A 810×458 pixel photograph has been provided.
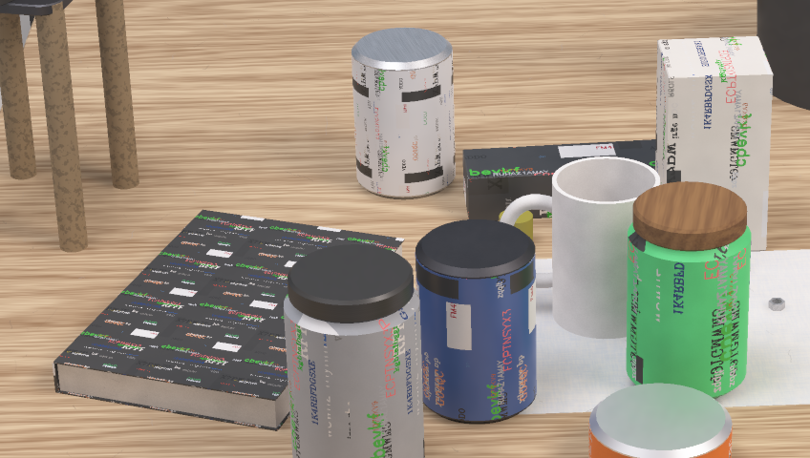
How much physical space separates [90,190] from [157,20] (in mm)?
335

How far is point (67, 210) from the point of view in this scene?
1757 mm

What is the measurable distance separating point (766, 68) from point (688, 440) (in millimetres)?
337

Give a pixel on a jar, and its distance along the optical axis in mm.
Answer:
(688,287), 1517 mm

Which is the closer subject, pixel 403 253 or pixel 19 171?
pixel 403 253

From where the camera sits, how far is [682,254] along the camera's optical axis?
4.957 feet

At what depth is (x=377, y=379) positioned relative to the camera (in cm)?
143.4

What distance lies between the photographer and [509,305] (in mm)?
1509

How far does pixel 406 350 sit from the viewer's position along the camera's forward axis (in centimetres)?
144.0

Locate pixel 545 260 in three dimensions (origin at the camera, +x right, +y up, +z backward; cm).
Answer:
(9.9, -2.2, -173.8)

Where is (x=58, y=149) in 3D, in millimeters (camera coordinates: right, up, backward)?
(-242, 56, -1735)

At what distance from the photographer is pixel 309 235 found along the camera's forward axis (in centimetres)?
173.4

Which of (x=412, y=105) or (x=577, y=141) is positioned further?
(x=577, y=141)

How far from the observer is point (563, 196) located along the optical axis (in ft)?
5.268

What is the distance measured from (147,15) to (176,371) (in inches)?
26.17

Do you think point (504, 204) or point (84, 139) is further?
point (84, 139)

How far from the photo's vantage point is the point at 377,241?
1.721 metres

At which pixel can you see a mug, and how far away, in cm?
[589,240], 160.6 cm

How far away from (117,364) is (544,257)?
332 mm
